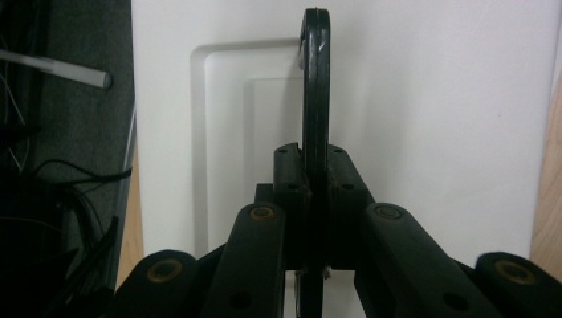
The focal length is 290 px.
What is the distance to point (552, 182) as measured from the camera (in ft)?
0.819

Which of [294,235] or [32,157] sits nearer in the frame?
[294,235]

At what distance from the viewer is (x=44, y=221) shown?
120.4 cm

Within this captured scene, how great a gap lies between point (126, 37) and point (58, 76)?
43.8 centimetres

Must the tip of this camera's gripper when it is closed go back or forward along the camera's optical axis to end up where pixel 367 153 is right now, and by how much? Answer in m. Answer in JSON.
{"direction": "forward", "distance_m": 0.053}

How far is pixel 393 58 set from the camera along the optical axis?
0.157 meters

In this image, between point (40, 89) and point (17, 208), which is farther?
point (40, 89)

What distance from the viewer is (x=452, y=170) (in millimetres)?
160

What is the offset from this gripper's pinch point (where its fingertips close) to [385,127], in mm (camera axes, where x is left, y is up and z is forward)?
(-50, 25, 50)

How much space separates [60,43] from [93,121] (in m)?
0.424

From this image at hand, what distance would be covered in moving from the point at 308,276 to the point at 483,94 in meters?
0.135

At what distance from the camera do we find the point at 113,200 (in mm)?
1255

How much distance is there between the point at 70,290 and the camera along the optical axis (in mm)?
1135

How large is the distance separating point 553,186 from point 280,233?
300mm

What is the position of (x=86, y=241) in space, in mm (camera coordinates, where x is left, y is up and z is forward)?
(860, -367, 1269)

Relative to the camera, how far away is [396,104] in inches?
6.34

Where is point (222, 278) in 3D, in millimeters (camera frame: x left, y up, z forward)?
(11, -22, 54)

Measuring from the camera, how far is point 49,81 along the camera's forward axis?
1367 mm

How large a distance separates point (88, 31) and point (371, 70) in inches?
59.98

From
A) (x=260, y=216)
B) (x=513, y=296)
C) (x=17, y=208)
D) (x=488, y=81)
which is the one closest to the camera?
(x=513, y=296)

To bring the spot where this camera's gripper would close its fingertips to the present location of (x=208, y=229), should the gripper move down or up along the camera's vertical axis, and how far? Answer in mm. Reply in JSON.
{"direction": "down", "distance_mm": 41}

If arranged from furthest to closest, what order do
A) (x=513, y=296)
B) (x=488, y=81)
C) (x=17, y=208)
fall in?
(x=17, y=208) → (x=488, y=81) → (x=513, y=296)

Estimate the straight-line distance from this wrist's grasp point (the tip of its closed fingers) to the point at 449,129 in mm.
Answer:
97

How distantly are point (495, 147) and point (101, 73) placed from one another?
1400mm

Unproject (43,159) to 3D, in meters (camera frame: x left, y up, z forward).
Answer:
(1.174, -0.002, 1.411)

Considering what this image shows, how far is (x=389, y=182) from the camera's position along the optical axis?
0.547ft

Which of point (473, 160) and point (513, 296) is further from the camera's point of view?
point (473, 160)
